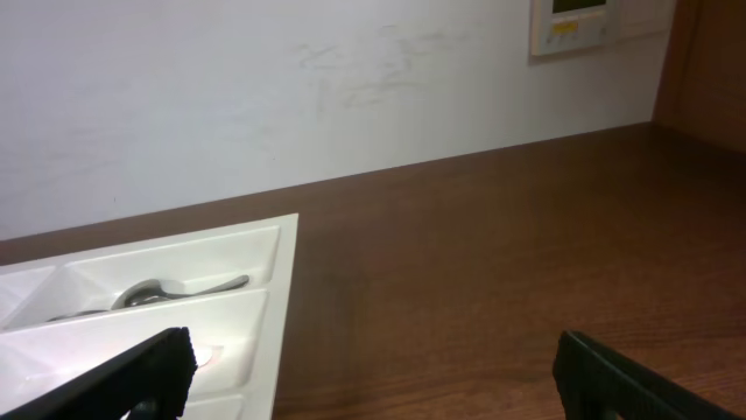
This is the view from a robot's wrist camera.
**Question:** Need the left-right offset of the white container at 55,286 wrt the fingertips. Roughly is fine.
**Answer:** 0.33 metres left, more or less.

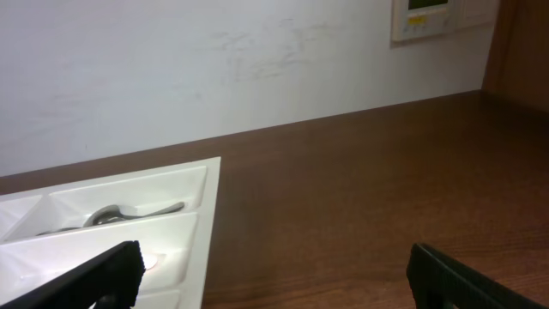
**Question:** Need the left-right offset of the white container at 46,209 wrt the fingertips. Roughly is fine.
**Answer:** 0.33 metres left, more or less.

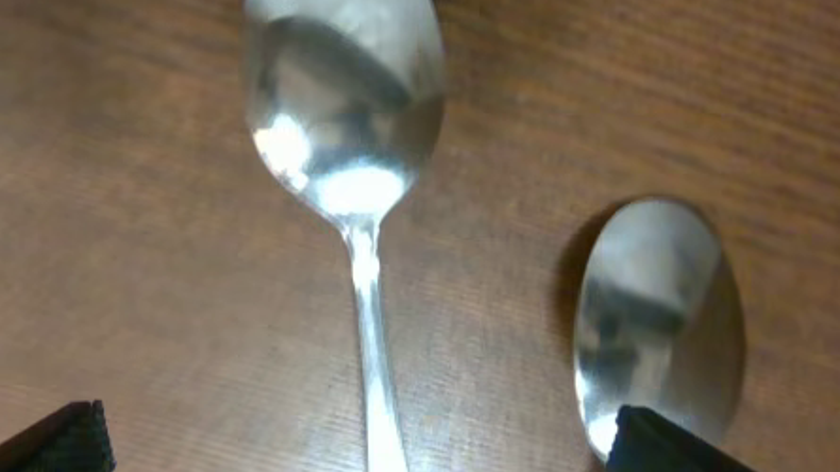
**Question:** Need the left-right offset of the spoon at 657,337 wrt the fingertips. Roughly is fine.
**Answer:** 0.08 metres right, more or less.

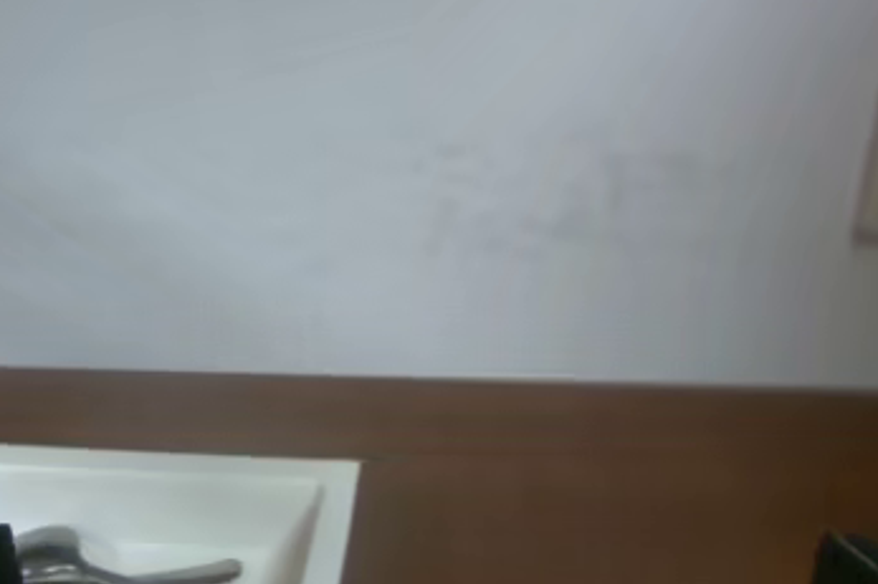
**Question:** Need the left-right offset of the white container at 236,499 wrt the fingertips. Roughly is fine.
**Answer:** 0.10 metres left, more or less.

